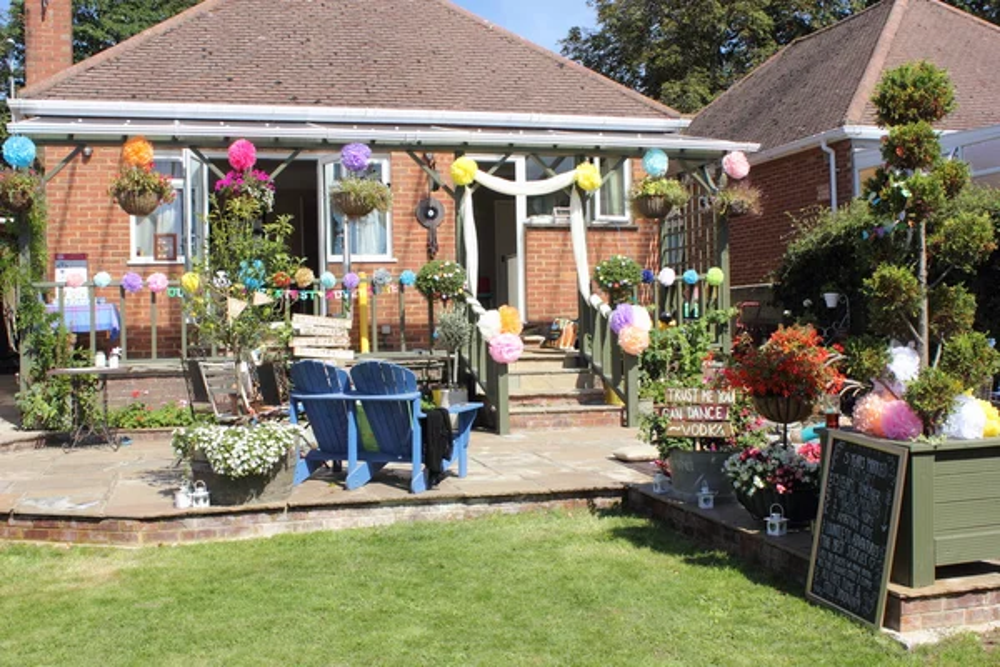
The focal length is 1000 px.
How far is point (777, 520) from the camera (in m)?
5.766
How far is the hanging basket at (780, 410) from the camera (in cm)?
582.8
